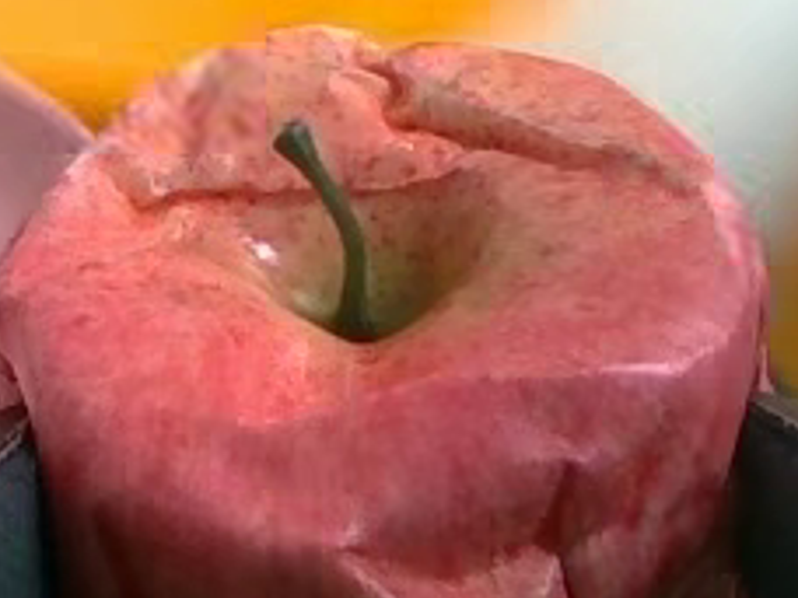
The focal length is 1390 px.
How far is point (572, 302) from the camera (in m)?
0.094
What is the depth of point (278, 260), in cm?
11.3
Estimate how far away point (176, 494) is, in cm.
8.6
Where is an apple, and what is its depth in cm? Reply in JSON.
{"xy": [432, 564], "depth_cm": 8.6}
